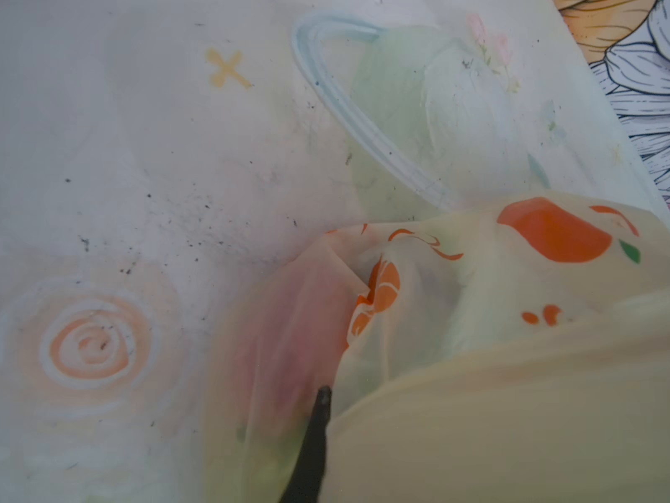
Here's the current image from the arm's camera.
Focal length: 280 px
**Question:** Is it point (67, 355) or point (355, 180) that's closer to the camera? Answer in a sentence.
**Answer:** Of point (67, 355) and point (355, 180), the one in front from the camera's view is point (67, 355).

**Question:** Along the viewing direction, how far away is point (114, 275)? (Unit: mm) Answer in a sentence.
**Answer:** The depth at point (114, 275) is 119 millimetres.

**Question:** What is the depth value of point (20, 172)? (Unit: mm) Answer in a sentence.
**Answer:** The photo places point (20, 172) at a depth of 108 millimetres.

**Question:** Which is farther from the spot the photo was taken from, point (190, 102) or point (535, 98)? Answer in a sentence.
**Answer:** In terms of distance to the camera, between point (190, 102) and point (535, 98) the larger belongs to point (535, 98).

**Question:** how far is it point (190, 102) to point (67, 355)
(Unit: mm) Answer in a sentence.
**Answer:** A string stretched from point (190, 102) to point (67, 355) would measure 114 millimetres.

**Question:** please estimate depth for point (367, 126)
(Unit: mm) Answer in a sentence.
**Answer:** The photo places point (367, 126) at a depth of 183 millimetres.

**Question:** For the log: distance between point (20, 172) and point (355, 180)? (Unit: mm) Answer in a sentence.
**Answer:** Measured in 3D, the distance from point (20, 172) to point (355, 180) is 151 millimetres.

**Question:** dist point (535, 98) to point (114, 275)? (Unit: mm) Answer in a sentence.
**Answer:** The distance of point (535, 98) from point (114, 275) is about 369 millimetres.

